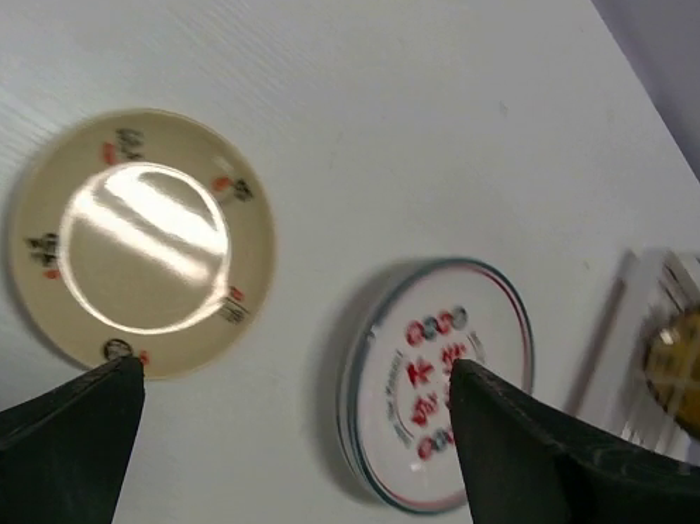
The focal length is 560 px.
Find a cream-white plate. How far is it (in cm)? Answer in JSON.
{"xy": [141, 228], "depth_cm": 31.8}
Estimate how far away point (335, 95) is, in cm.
38.4
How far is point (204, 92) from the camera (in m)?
0.332
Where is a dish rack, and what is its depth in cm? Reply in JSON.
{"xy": [664, 285], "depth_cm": 60.1}
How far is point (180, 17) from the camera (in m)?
0.319
